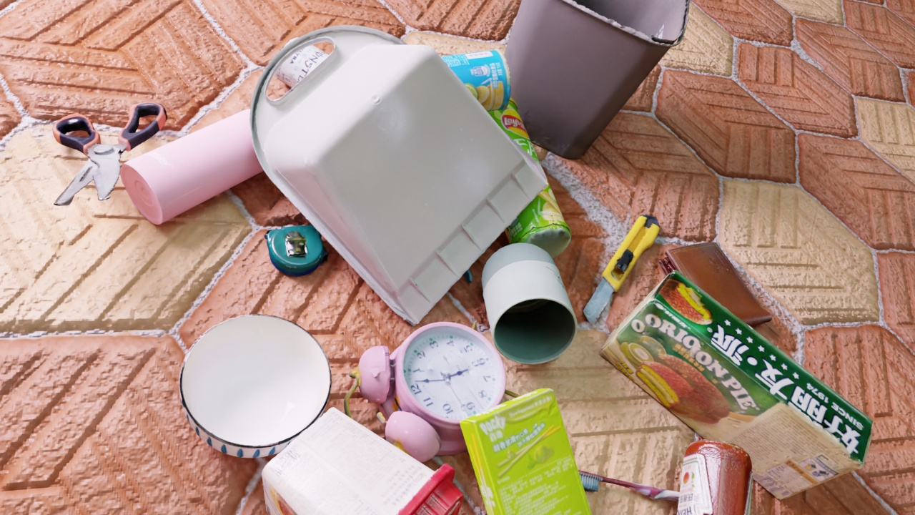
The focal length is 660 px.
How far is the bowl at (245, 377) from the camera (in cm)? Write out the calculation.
Opposite edges: (179, 386), (331, 386)
True size across the line of sight ≈ 12.6 cm
Size in the image = 331 - 179 = 152 px
Distance from the camera = focal length · true size / size in the image = 660 · 12.6 / 152 = 54.7 cm
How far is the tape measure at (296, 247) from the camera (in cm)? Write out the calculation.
Opposite edges: (268, 251), (327, 252)
True size across the line of sight ≈ 6.0 cm
Size in the image = √((327 - 268)² + (252 - 251)²) = 59 px
Distance from the camera = focal length · true size / size in the image = 660 · 6.0 / 59 = 67.1 cm
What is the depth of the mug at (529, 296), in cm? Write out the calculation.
Opposite edges: (529, 243), (529, 364)
True size across the line of sight ≈ 12.3 cm
Size in the image = 364 - 243 = 121 px
Distance from the camera = focal length · true size / size in the image = 660 · 12.3 / 121 = 67.1 cm
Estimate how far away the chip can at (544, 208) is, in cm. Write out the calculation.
Opposite edges: (489, 111), (552, 257)
True size across the line of sight ≈ 19.1 cm
Size in the image = √((552 - 489)² + (257 - 111)²) = 159 px
Distance from the camera = focal length · true size / size in the image = 660 · 19.1 / 159 = 79.3 cm
